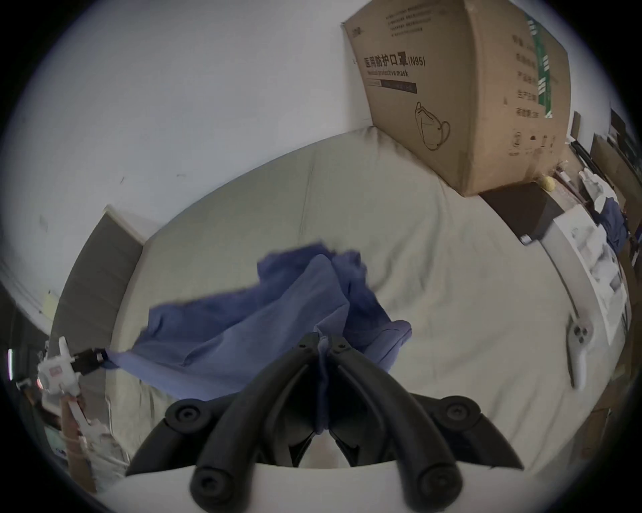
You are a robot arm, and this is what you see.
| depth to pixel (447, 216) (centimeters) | 32.4 |
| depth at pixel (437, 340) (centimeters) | 21.5 |
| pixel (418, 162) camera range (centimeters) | 45.9 |
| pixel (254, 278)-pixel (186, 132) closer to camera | pixel (254, 278) |
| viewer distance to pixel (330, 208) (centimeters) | 43.6 |
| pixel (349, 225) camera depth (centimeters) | 38.7 |
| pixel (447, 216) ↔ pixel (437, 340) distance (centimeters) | 24.5 |
